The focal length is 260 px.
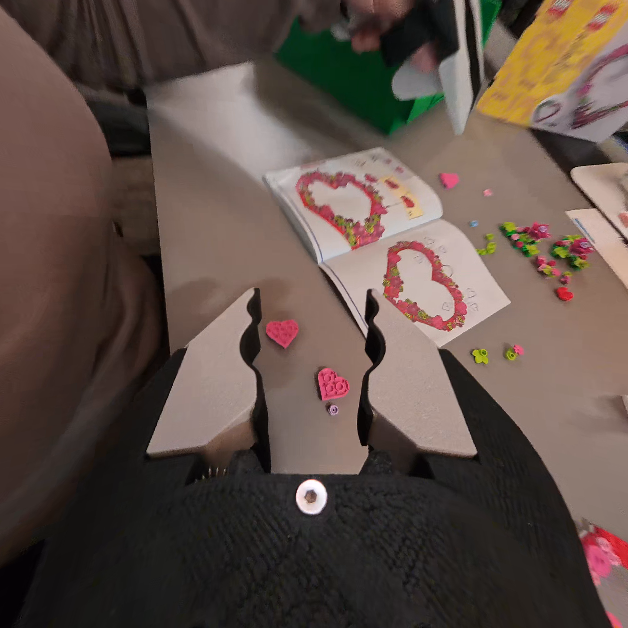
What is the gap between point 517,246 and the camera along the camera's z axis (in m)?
0.311

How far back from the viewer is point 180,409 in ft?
0.234

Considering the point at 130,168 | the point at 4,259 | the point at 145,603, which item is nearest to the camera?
the point at 145,603

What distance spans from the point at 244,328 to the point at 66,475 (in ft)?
0.671

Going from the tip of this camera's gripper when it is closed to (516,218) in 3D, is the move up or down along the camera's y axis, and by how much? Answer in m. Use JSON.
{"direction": "up", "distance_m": 0.109}

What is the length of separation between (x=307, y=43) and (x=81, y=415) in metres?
0.481

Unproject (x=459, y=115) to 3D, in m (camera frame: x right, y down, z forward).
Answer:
(0.126, -0.173, 0.229)

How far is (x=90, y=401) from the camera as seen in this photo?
19.0 cm

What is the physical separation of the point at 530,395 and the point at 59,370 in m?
0.359

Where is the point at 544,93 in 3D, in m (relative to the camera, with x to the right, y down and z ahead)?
(0.346, -0.331, 0.395)

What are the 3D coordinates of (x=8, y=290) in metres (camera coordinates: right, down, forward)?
(-0.150, -0.011, 0.129)

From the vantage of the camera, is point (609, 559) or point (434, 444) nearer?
point (434, 444)

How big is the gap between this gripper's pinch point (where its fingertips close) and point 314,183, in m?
0.190

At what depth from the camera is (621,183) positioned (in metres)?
0.403

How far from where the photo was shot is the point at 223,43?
241 millimetres

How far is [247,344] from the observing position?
0.324 feet

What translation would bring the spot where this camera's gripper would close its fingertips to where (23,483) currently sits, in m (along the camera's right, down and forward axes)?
(-0.175, 0.116, 0.006)

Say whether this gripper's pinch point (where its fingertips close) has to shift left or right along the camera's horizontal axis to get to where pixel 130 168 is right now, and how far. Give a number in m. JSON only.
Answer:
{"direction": "left", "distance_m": 0.873}

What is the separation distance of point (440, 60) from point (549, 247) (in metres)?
0.256

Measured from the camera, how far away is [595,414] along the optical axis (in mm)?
241

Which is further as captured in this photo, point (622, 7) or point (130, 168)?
point (130, 168)

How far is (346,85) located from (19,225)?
15.37 inches

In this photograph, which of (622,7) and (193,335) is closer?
(193,335)

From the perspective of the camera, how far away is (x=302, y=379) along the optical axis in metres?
0.210

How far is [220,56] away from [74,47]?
120 mm

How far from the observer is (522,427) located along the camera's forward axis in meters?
0.224

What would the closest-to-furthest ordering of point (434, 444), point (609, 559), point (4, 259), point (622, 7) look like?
point (434, 444)
point (4, 259)
point (609, 559)
point (622, 7)
